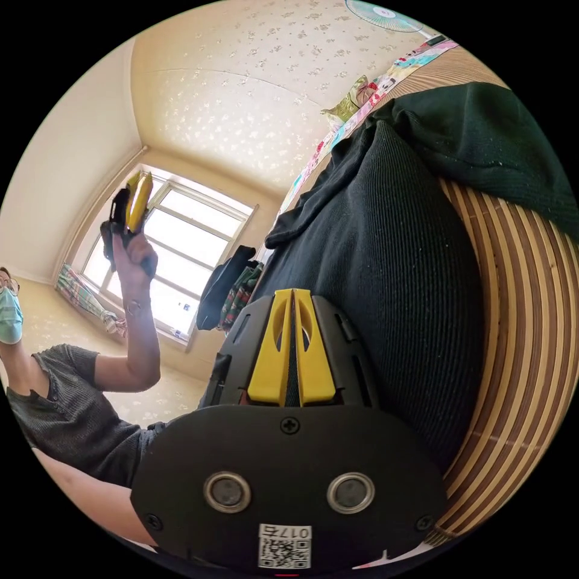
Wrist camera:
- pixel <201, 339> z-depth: 2.00 m
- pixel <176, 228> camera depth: 2.16 m
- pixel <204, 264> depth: 2.25 m
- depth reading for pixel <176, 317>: 2.04 m
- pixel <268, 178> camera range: 2.10 m
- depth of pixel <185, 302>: 2.12 m
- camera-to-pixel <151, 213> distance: 2.01 m
